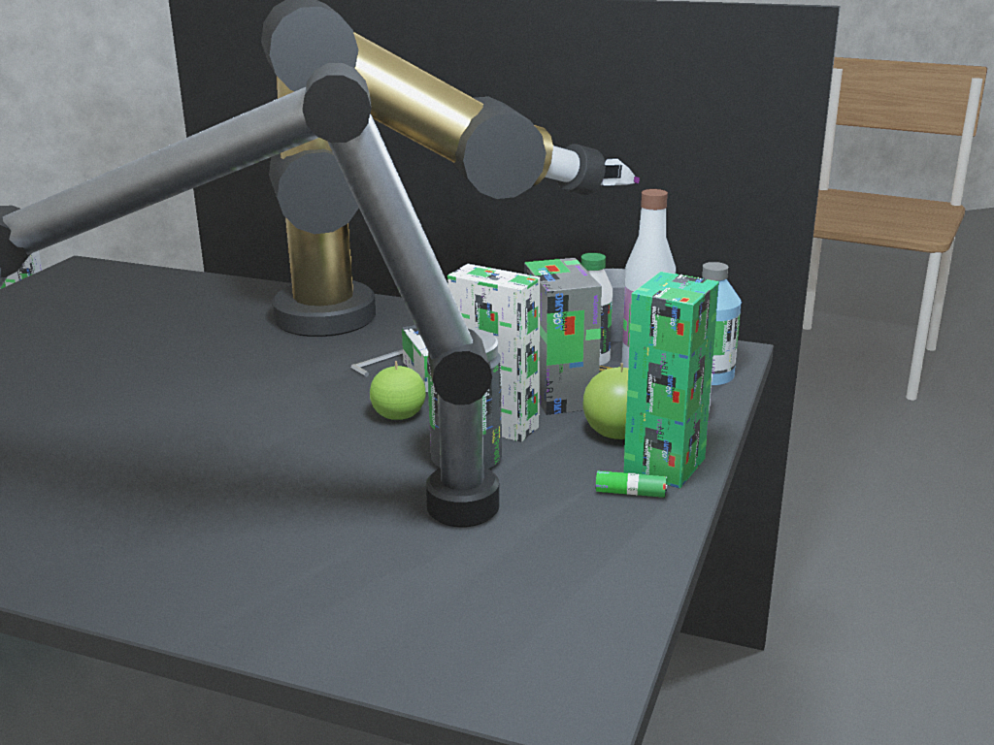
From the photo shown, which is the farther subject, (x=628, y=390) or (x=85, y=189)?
(x=628, y=390)

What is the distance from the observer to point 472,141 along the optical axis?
1360mm

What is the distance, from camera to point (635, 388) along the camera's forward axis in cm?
109.9

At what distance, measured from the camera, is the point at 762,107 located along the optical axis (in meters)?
1.68

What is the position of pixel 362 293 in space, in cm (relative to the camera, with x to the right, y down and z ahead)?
(-19.0, -11.2, 153.9)

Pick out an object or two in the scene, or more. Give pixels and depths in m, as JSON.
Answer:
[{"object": "battery", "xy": [631, 484], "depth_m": 1.096}, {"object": "hex key", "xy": [374, 361], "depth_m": 1.402}]

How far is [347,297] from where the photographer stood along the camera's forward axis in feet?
4.98

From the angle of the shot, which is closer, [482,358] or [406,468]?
[482,358]

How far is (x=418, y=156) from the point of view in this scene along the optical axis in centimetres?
191.7

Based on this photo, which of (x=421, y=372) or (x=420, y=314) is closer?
(x=420, y=314)

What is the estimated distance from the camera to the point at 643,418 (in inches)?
43.60

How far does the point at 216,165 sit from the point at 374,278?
3.659 feet

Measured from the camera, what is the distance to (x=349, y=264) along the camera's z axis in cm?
150.8

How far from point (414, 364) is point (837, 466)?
1676 mm

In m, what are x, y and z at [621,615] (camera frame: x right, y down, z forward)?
(0.107, 0.208, 0.930)

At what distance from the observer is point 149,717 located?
1936 mm

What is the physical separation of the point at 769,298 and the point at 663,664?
103.1 centimetres

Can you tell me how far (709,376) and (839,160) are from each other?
356.5 centimetres
